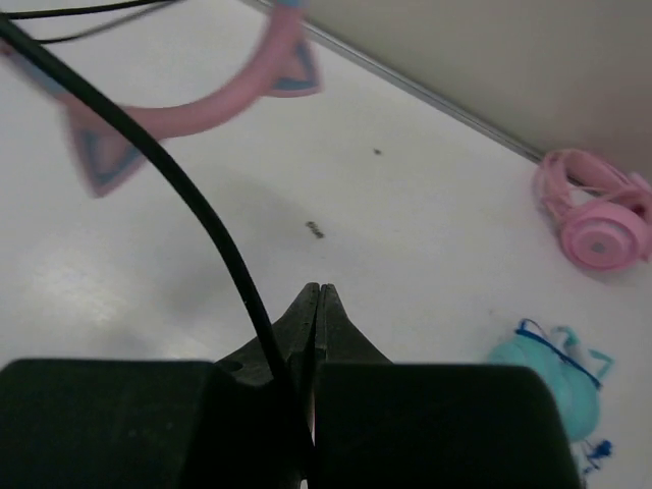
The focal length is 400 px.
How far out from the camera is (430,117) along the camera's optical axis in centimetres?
65.6

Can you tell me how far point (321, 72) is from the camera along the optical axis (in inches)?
24.99

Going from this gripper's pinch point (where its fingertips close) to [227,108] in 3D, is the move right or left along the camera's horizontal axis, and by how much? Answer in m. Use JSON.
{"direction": "left", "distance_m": 0.057}

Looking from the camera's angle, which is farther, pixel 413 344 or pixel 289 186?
pixel 289 186

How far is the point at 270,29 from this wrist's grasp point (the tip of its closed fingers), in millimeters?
204

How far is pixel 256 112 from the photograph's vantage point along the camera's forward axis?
0.572m

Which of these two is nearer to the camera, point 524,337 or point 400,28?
point 524,337

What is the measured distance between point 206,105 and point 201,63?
41.3cm

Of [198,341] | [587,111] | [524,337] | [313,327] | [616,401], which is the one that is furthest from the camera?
[587,111]

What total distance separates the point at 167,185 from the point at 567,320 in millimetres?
574

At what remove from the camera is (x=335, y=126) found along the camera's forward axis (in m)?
0.598

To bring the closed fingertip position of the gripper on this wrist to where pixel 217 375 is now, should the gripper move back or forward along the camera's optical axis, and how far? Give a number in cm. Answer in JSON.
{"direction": "back", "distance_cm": 11.2}

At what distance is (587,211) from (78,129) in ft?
1.980

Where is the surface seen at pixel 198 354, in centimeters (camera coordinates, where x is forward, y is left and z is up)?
(42.9, 14.7, -12.1)

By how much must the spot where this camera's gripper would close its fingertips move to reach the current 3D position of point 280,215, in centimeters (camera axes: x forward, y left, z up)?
(36.8, 6.4, 5.3)

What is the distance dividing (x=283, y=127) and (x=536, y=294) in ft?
1.423

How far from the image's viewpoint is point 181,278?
0.455m

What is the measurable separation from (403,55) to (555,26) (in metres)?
0.227

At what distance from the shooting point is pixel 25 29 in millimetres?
530

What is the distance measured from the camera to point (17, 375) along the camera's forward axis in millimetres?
33

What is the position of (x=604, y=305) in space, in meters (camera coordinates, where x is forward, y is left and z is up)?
(0.592, -0.404, -0.095)

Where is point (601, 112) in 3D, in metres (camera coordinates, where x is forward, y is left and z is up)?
(0.601, -0.405, 0.196)

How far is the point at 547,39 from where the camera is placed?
55.0cm

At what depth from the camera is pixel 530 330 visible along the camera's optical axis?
1.606ft

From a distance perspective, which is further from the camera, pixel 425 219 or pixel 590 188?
pixel 590 188

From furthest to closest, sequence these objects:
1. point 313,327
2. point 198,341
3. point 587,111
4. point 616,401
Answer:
point 587,111 > point 616,401 > point 198,341 > point 313,327
